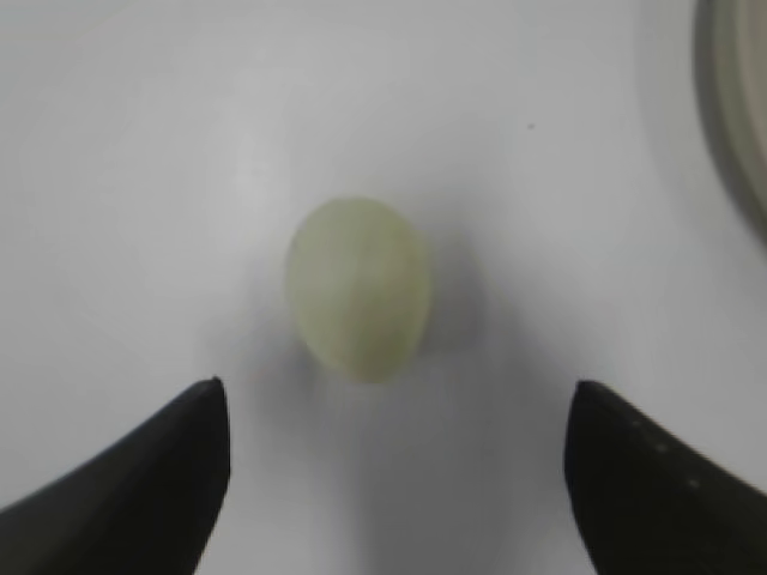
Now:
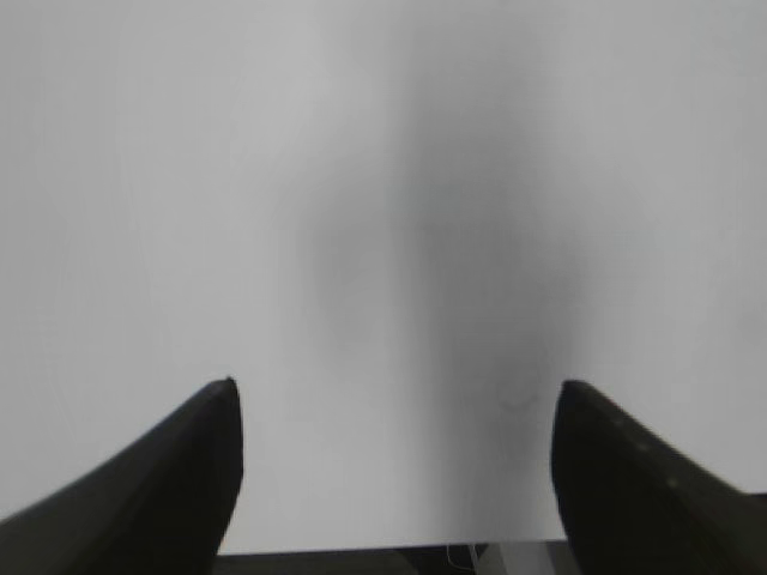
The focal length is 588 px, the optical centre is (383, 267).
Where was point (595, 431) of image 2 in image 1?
on the gripper
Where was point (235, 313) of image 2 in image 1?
out of view
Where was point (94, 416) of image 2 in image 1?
out of view
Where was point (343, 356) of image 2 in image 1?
out of view
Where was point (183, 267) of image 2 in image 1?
out of view
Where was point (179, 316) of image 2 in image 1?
out of view
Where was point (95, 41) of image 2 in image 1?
out of view
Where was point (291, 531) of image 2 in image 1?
out of view
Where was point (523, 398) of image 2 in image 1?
out of view
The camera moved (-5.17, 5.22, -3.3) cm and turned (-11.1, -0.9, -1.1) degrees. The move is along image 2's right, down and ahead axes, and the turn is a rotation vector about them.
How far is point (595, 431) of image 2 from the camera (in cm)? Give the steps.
Match in image 1: it moves with the camera, so can't triangulate
Depth by eye ≈ 9.8 cm
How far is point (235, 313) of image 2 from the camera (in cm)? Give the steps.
Match in image 1: out of view, so can't triangulate
Depth by eye ≈ 26.0 cm
